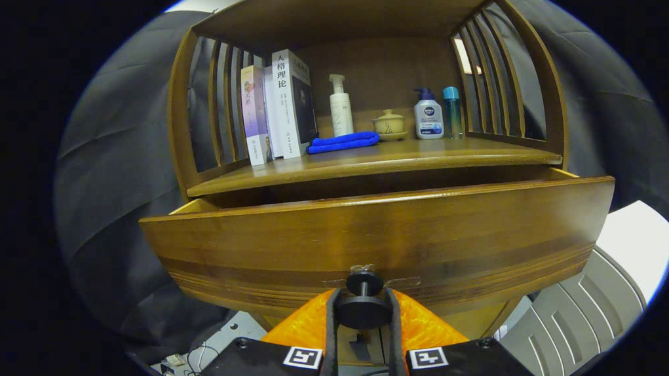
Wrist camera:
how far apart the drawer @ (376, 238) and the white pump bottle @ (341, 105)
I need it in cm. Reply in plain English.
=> About 38.1 cm, straight-line.
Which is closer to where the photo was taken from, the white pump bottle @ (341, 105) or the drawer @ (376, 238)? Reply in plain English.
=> Pretty sure it's the drawer.
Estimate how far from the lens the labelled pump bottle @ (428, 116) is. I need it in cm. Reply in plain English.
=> Somewhere near 41.1 cm.
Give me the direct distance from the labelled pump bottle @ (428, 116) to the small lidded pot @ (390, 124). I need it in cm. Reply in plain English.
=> I'd say 8.9 cm.
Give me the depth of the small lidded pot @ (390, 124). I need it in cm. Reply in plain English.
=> Close to 43.1 cm.
